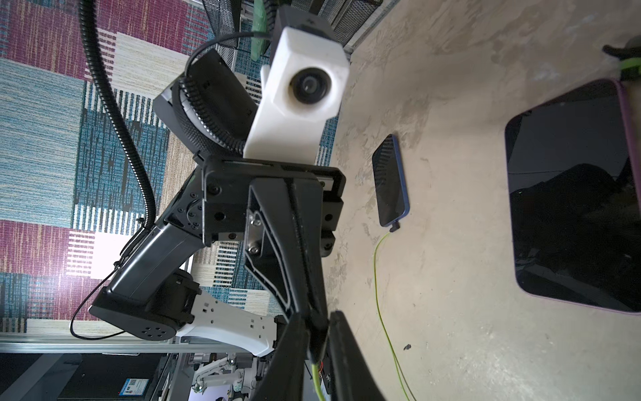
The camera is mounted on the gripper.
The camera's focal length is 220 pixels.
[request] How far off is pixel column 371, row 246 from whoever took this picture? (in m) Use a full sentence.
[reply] Pixel column 371, row 246 appears at a camera distance of 0.435 metres.
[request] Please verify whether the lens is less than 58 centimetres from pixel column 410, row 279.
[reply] Yes.
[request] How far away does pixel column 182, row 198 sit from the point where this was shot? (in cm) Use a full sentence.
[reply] The distance between the lens and pixel column 182, row 198 is 23.7 centimetres.
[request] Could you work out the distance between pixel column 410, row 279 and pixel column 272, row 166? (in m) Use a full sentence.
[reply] Pixel column 410, row 279 and pixel column 272, row 166 sit about 0.266 metres from each other.
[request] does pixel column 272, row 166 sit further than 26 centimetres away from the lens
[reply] No.
